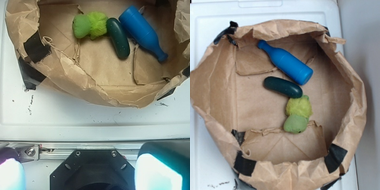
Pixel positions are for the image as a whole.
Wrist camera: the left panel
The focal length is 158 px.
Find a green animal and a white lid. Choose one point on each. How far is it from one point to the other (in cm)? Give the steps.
Green animal: pixel (88, 25), depth ≈ 25.7 cm
White lid: pixel (96, 118), depth ≈ 28.0 cm
Offset in the image plane ≈ 15.7 cm
Depth offset = 28.0 − 25.7 = 2.3 cm
Total distance = √(offset in the image plane² + depth offset²) = √(15.7² + 2.3²) = 15.9 cm
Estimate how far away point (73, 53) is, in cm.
28.4
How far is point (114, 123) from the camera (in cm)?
27.9
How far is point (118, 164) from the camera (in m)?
0.250
